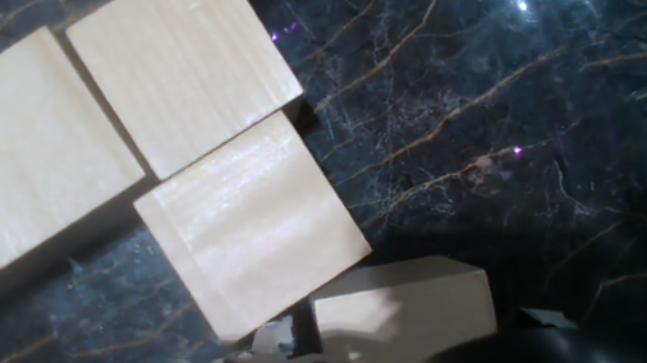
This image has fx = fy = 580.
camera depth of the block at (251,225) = 19.7 centimeters.
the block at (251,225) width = 5.9 centimeters.
